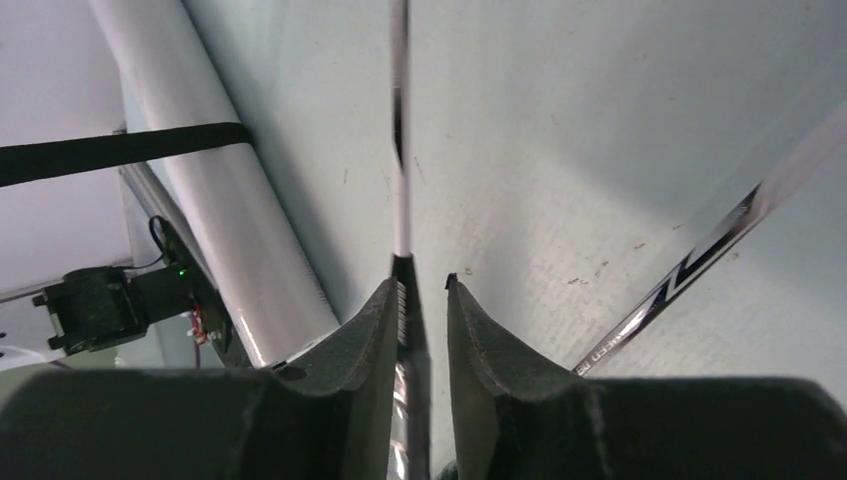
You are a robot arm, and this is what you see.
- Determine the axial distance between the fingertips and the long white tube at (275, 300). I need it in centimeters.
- approximately 7.5 centimeters
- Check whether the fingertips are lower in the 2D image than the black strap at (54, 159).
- yes
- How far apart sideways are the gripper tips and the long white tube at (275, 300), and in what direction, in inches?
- left by 4.1 inches
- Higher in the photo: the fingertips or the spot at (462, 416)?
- the fingertips
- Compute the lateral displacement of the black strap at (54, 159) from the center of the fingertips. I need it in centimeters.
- left by 22.9 centimeters
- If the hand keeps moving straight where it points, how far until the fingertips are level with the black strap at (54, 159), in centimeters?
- approximately 12.5 centimeters
